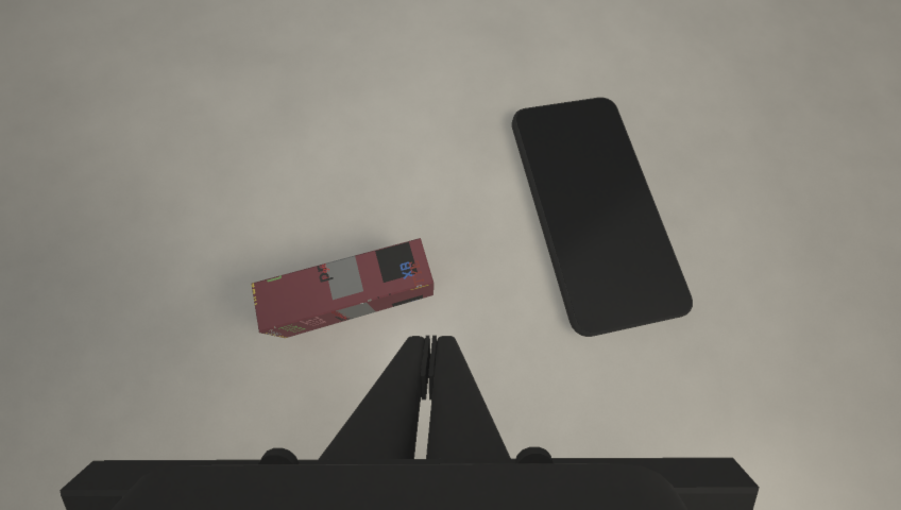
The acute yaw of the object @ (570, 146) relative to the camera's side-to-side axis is 78°.
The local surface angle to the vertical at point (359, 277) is 90°.
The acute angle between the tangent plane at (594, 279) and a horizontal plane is 0°.
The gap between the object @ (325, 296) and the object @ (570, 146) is 7.7 centimeters.
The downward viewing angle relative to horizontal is 73°.
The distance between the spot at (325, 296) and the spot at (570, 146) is 18.4 centimeters.
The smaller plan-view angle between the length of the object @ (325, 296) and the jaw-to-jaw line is 17°.
